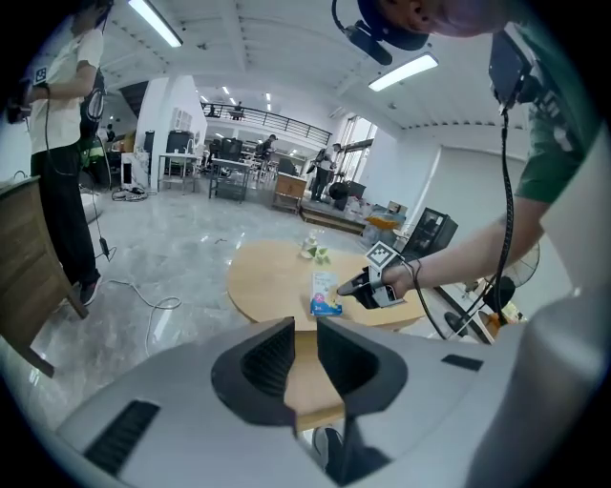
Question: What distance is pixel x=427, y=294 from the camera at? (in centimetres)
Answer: about 169.5 centimetres

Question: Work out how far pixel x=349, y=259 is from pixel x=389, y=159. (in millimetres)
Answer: about 4018 millimetres

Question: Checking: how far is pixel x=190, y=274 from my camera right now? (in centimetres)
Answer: about 88.7 centimetres

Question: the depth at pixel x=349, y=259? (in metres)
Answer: about 0.771 metres

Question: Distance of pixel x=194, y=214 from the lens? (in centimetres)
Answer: about 173.4 centimetres

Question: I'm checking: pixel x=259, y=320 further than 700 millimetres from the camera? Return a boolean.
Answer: false

